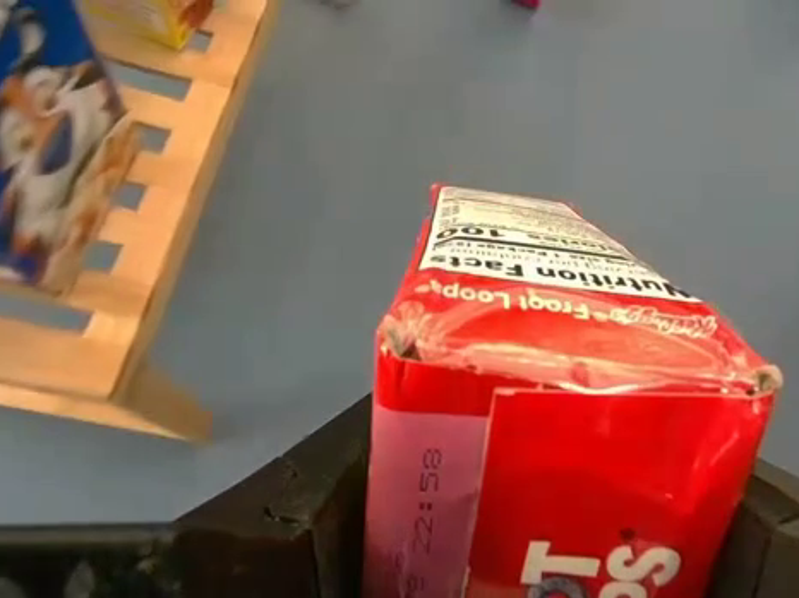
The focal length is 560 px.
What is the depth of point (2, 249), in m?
0.16
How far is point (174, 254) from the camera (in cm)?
21.5
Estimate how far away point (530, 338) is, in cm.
6.3
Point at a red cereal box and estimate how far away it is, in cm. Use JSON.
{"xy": [573, 391], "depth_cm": 5.9}
